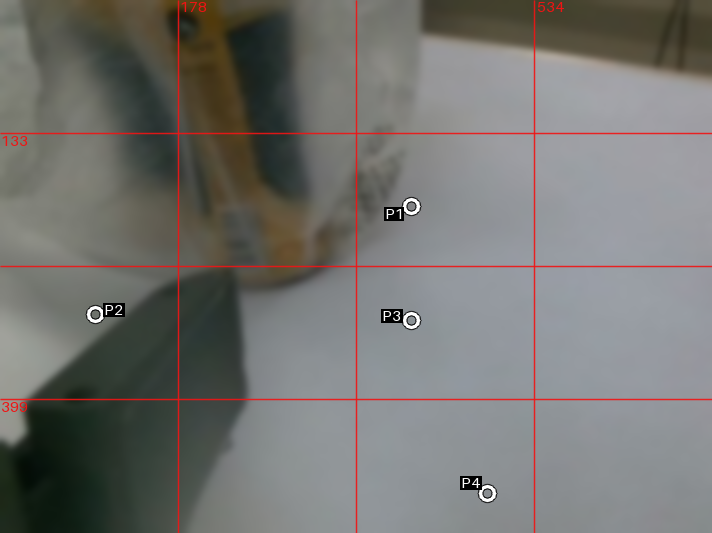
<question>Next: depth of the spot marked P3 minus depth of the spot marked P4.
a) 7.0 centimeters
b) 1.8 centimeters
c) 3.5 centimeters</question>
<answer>a</answer>
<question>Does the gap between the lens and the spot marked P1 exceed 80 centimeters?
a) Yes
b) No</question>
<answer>b</answer>
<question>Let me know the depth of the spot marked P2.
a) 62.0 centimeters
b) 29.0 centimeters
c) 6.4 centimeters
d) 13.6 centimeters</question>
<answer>b</answer>
